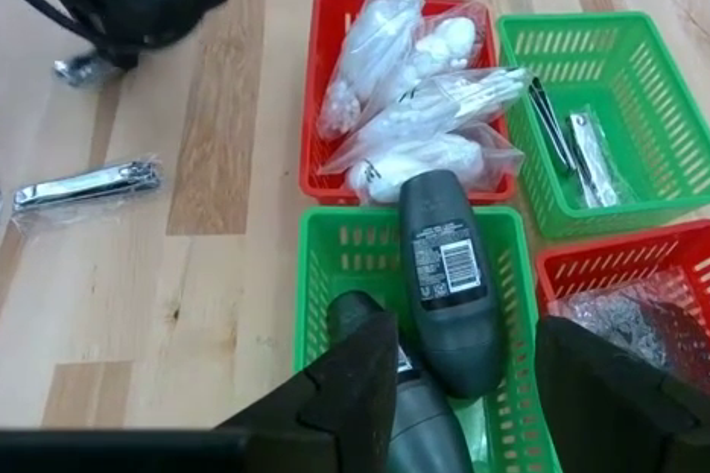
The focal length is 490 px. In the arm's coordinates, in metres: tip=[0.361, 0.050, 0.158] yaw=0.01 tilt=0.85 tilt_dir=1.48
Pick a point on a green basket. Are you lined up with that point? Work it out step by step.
Green basket: pixel (511, 426)
Spot straight below the gripper: (411, 419)
Offset right in the image ≈ 0.052 m
Offset up in the image ≈ 0.000 m
Image right, in the arm's axes = (cos(yaw), sin(yaw)) = (cos(0.01), sin(0.01)) = (1.000, 0.010)
Image up, in the arm's axes = (-sin(yaw), cos(yaw)) = (-0.010, 1.000)
Move = offset right × image right + offset up × image up = 0.052 × (1.000, 0.010) + 0.000 × (-0.010, 1.000) = (0.052, 0.001) m
Target = tip + move = (0.361, 0.050) + (0.052, 0.001) = (0.413, 0.051) m
Length of the move = √(0.052² + 0.001²) = 0.052 m
Lined up (within 0.02 m)? 0.052 ≥ 0.02, so no
